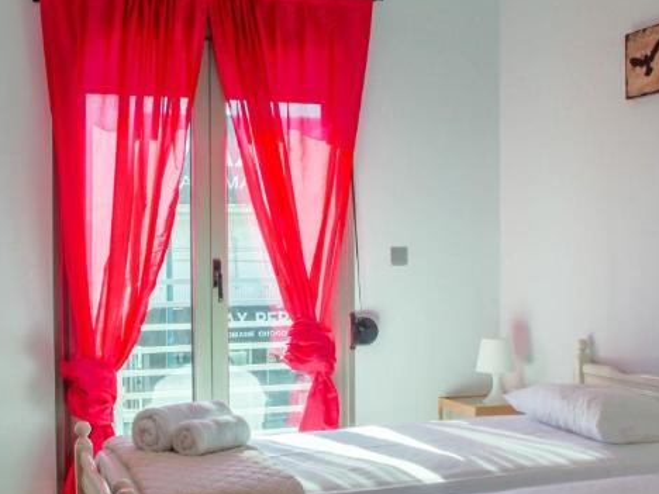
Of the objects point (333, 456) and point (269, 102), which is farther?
point (269, 102)

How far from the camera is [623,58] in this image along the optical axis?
420 cm

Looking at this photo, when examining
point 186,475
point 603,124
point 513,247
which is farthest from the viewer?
point 513,247

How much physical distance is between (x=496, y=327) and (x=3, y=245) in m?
2.57

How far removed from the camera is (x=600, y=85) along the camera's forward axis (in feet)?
14.3

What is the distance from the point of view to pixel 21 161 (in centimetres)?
443

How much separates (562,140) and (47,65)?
2444mm

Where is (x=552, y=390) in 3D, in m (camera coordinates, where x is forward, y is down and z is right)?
(3.85, 0.58, 0.91)

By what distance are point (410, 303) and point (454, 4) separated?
161 cm

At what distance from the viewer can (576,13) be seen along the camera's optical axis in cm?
454

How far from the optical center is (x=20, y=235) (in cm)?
442

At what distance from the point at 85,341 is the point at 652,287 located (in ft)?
8.26

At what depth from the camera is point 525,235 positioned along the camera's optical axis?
4.96 metres

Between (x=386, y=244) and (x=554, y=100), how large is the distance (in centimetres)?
112

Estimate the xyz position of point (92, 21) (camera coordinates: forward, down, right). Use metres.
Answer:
(4.45, -1.03, -1.09)

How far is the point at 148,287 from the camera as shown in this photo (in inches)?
177

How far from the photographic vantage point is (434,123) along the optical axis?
509cm

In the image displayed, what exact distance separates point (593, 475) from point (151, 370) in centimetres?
227

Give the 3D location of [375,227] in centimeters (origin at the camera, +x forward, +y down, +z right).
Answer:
(500, -10, 24)

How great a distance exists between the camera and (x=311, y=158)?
482 centimetres

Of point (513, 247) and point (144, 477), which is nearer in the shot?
point (144, 477)

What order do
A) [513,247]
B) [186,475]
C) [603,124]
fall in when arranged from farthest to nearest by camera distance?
[513,247] > [603,124] > [186,475]

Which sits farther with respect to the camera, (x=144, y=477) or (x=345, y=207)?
(x=345, y=207)
